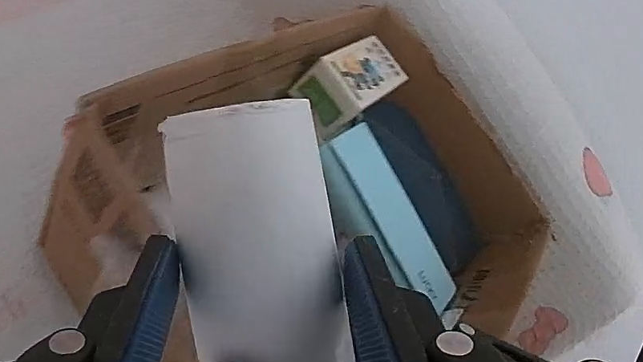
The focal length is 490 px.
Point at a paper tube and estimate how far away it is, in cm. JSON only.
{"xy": [247, 185], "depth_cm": 10.5}
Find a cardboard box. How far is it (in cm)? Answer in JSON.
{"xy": [113, 159], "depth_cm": 20.4}
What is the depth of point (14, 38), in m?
0.417
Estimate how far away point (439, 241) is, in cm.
37.4
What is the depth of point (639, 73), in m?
0.399
